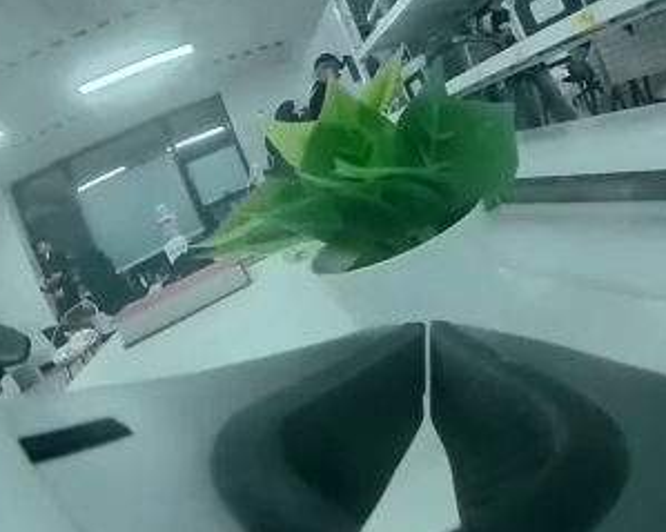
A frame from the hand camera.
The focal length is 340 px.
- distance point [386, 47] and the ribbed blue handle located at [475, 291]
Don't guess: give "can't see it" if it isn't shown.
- can't see it
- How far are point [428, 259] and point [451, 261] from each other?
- 1.2 cm.
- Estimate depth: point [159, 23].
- 268.1 cm.
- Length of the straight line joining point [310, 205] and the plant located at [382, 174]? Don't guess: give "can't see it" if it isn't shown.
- 4.1 cm.
